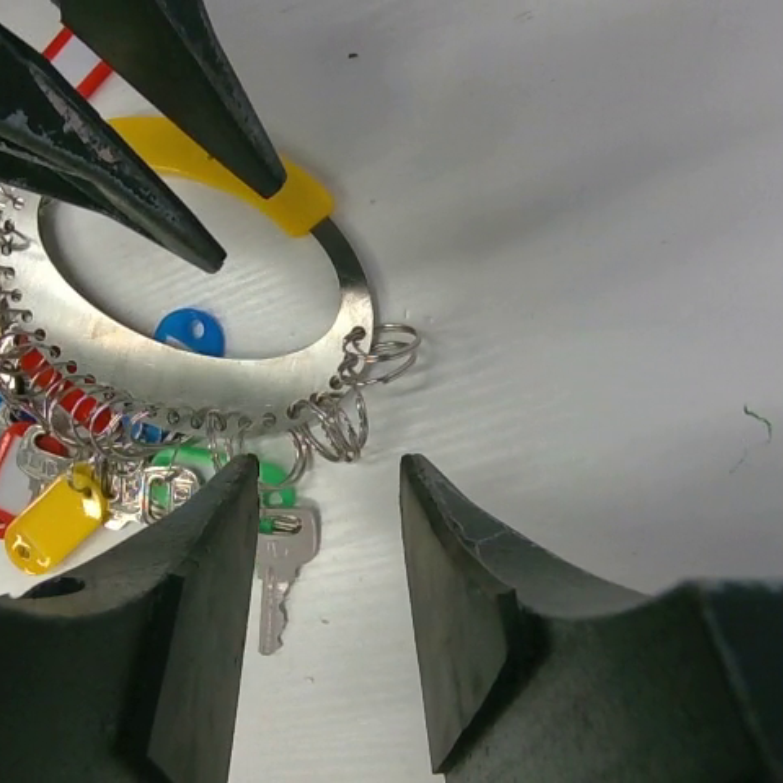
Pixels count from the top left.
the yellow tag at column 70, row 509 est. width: 2.1 cm
